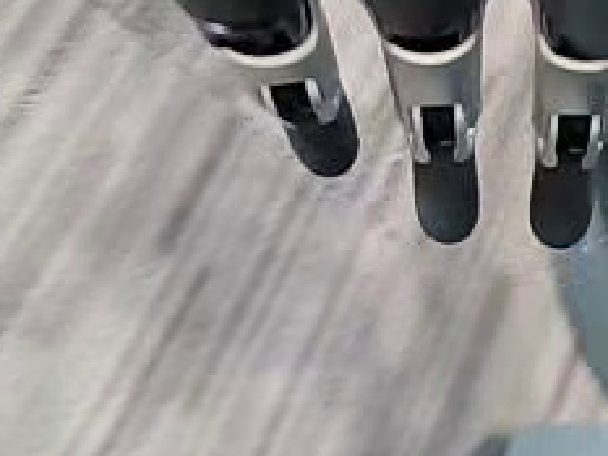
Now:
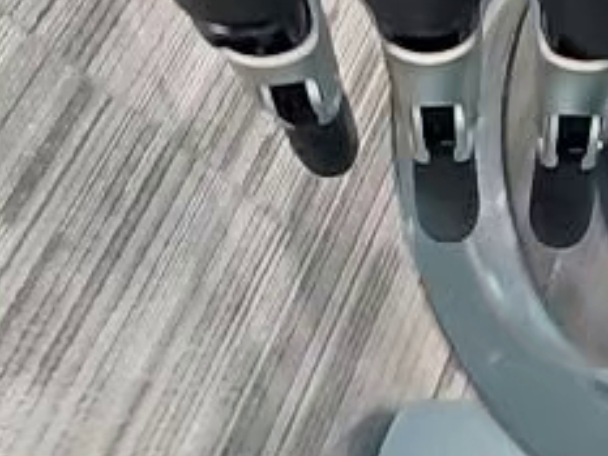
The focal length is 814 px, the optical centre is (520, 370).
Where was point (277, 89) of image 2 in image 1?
on the gripper
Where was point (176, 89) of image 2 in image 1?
hidden
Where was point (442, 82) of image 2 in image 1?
on the gripper
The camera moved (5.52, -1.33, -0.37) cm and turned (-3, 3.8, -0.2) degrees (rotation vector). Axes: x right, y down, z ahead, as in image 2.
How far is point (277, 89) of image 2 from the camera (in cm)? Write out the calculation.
Match in image 1: it moves with the camera, so can't triangulate
Estimated depth ≈ 13.6 cm
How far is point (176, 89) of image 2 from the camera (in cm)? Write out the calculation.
Match in image 1: hidden, so can't triangulate
Estimated depth ≈ 61.0 cm
